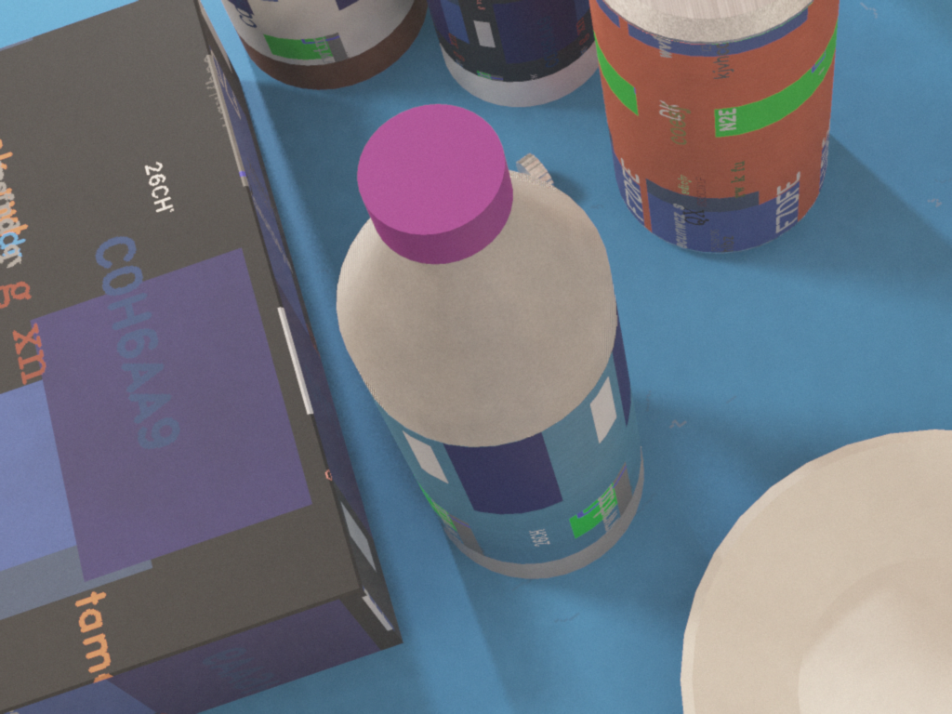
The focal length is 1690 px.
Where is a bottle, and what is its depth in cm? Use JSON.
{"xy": [492, 346], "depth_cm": 36.3}
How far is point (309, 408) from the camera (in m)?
0.460
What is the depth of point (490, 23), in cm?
51.3
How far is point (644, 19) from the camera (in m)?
0.418
